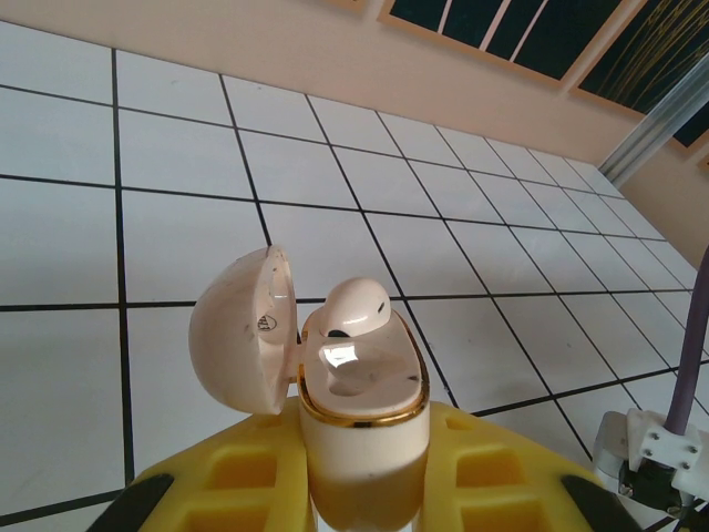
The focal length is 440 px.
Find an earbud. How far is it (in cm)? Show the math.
Position in the image: (358, 305)
Edge pixels: (324, 307), (390, 307)
Size in the image = 390 - 324 = 66 px
Real size: about 1.4 cm
Distance = focal length * real size / size in the image = 440 * 1.4 / 66 = 9.3 cm
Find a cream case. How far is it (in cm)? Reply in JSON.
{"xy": [358, 368], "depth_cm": 8.0}
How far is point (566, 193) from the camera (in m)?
0.659
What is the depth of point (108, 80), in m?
0.375
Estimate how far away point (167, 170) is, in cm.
33.3
